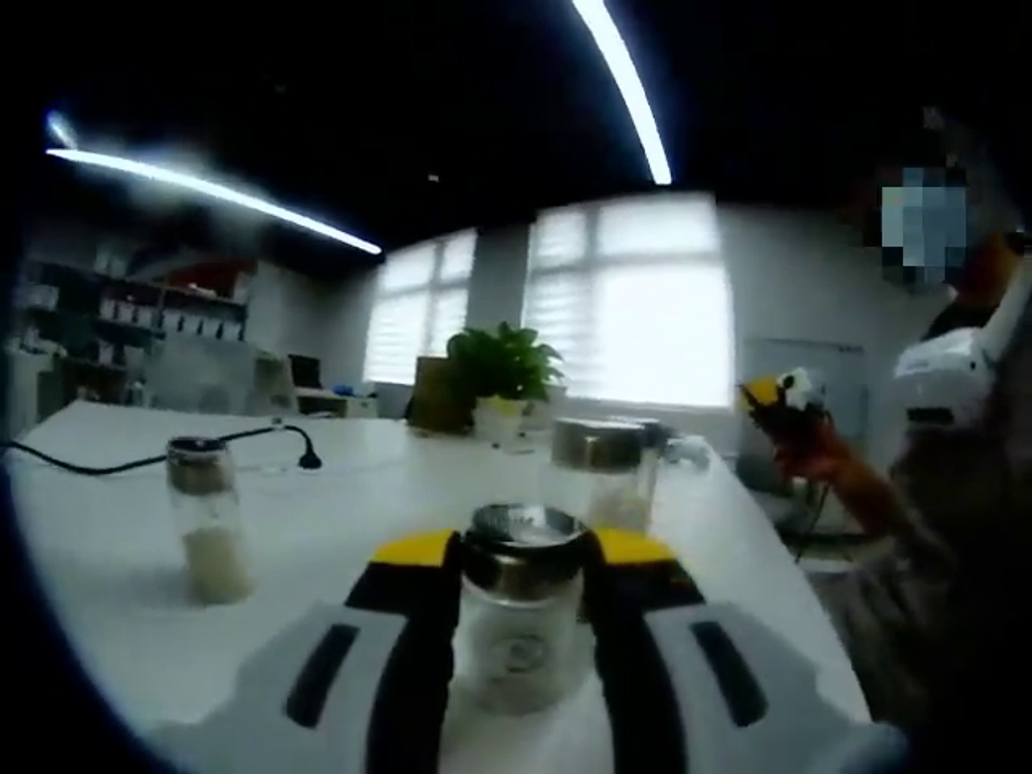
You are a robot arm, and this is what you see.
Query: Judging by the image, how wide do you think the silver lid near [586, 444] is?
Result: approximately 2.7 cm
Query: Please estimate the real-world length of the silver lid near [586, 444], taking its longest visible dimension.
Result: approximately 5.2 cm
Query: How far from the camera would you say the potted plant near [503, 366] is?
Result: approximately 103.0 cm
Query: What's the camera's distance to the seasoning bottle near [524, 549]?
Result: approximately 9.2 cm
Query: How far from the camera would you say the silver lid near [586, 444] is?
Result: approximately 18.0 cm
